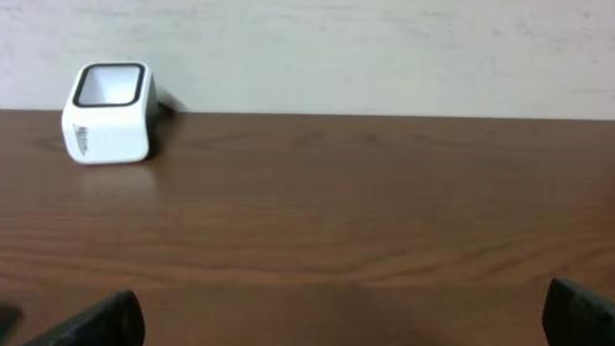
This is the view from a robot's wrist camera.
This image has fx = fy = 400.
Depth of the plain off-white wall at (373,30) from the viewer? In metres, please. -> 0.550 metres
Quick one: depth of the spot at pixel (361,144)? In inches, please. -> 20.9 inches
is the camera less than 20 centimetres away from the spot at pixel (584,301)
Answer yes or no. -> yes
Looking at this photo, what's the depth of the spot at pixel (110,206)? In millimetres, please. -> 412 millimetres
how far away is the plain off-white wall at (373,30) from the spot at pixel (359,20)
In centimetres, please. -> 2.3 centimetres
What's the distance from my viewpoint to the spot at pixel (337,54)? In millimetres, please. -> 568 millimetres
